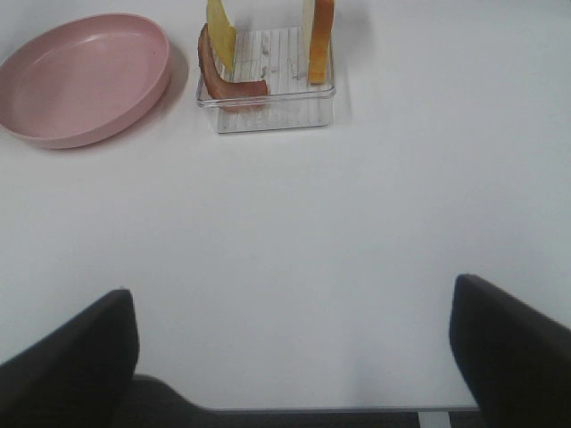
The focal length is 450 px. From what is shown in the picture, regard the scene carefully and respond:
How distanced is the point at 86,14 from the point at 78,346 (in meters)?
0.641

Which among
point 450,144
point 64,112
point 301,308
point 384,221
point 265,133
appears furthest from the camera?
point 64,112

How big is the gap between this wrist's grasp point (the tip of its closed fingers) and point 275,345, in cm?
22.4

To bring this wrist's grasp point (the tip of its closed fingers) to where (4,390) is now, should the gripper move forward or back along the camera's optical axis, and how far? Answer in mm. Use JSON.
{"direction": "back", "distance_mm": 46}

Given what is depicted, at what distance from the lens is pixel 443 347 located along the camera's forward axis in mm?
316

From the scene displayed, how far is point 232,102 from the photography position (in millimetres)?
418

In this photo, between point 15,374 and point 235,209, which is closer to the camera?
point 15,374

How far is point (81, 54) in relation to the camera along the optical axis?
55.3 centimetres

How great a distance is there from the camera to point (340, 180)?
0.408 m

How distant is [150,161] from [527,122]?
0.365 meters

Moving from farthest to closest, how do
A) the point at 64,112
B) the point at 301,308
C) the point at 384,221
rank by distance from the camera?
the point at 64,112, the point at 384,221, the point at 301,308

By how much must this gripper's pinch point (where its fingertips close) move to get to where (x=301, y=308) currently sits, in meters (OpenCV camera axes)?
(0.012, 0.053, 0.224)

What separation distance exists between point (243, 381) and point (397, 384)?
0.351 feet

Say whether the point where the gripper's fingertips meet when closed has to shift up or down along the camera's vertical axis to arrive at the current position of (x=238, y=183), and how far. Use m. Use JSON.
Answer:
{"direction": "up", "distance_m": 0.046}

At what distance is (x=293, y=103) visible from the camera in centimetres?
42.5

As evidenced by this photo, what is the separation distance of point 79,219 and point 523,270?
380 mm

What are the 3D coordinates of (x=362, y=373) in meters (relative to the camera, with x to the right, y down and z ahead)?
(0.053, 0.122, 0.313)

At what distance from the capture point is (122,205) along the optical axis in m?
0.421

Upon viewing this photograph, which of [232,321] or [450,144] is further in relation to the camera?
[450,144]

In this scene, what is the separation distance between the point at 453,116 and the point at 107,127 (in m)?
0.341

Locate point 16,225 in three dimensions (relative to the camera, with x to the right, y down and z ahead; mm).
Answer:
(-252, 25, 422)

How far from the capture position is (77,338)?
91 millimetres

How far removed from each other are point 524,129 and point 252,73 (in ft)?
0.937

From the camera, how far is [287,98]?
0.412 m

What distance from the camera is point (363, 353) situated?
1.049 feet

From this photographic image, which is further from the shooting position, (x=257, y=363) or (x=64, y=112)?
(x=64, y=112)

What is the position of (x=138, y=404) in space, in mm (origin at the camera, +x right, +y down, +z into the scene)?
(-104, 146, 318)
